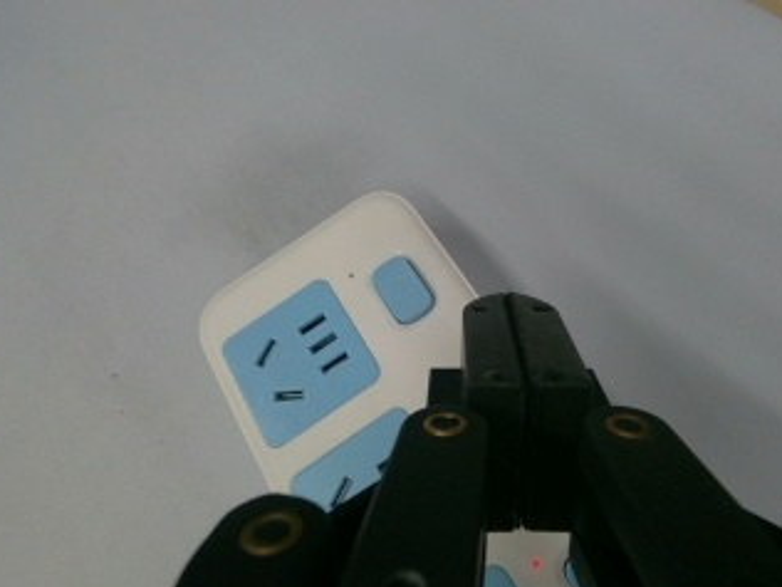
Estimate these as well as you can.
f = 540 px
[INFO] true width of the small rounded blue switch button: 1.2 centimeters
[INFO] the small rounded blue switch button camera distance: 14.1 centimeters
